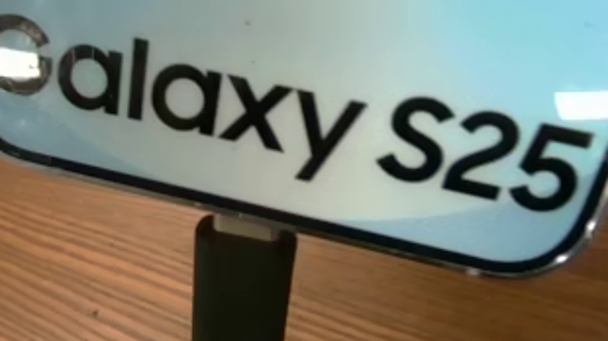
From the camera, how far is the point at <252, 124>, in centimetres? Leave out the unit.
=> 6
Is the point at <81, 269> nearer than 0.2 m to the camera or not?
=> no
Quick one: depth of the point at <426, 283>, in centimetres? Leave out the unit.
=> 31
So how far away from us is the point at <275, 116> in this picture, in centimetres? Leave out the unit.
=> 6
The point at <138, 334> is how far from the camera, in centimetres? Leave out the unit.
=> 35
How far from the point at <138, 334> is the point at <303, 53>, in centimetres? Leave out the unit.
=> 33
